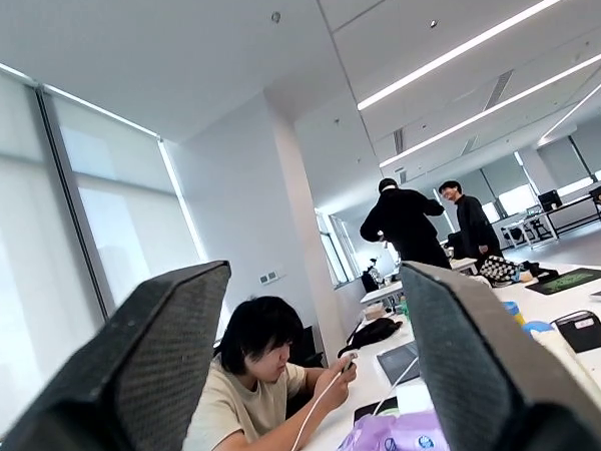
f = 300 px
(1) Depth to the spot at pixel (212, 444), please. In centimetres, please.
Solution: approx. 70.5 cm
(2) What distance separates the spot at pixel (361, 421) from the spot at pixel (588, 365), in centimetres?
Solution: approx. 47.0 cm
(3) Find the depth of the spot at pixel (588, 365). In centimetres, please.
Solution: approx. 56.1 cm
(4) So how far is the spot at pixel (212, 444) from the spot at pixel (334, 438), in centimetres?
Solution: approx. 29.4 cm
